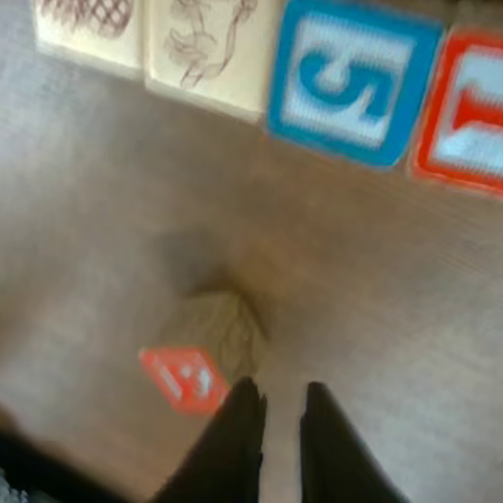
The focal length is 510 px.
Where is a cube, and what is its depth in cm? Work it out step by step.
Position in the image: (367, 19)
Endpoints: (280, 41), (426, 85)
Size in the image = √((426 − 280)² + (85 − 41)²) = 152 px
Actual size ≈ 2.9 cm
Distance from the camera = focal length × actual size / size in the image = 510 × 2.9 / 152 = 9.7 cm
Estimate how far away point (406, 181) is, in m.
0.14
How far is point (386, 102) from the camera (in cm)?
9.8
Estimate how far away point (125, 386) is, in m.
0.25
